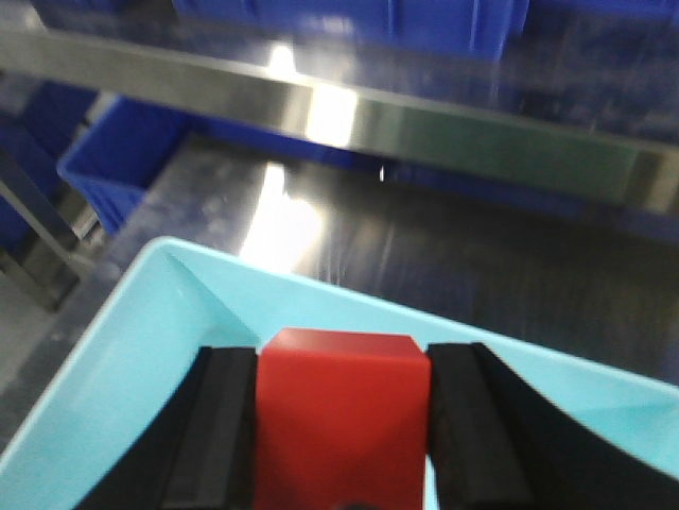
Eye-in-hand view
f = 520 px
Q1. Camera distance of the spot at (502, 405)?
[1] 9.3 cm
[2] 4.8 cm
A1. 1

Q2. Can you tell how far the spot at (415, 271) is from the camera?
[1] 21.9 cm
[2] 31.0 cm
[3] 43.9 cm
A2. 3

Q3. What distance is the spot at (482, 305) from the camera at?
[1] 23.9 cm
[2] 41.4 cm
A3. 2

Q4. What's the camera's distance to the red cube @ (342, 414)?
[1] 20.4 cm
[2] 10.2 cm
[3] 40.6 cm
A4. 2

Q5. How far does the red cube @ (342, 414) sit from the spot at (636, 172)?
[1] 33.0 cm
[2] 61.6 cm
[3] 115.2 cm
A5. 1

